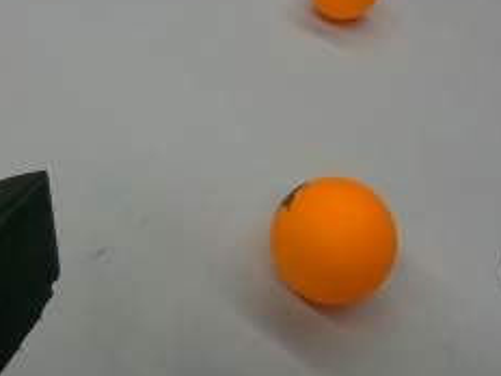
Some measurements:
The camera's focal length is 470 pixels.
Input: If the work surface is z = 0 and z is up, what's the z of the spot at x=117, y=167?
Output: about 0.0 cm
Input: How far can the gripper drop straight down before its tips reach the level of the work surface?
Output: about 6.2 cm
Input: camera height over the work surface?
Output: about 15.0 cm
